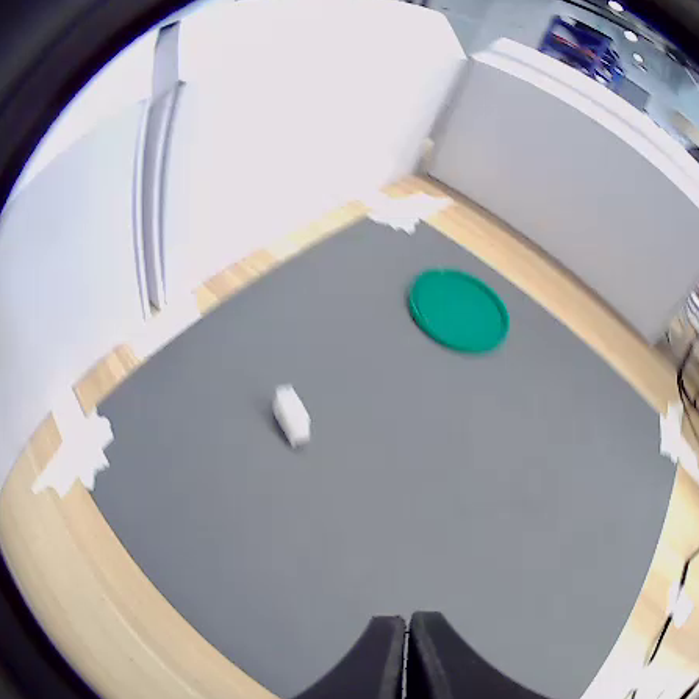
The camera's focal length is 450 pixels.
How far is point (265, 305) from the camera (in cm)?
30.8
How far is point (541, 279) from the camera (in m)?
0.432
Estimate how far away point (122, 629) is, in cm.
14.4
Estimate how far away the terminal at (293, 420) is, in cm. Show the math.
Physical span ≈ 3.6 cm
Edges: (276, 388), (306, 443)
Span in the image = √((306 - 276)² + (443 - 388)²) = 63 px
Distance = focal length × physical span / span in the image = 450 × 3.6 / 63 = 25.7 cm
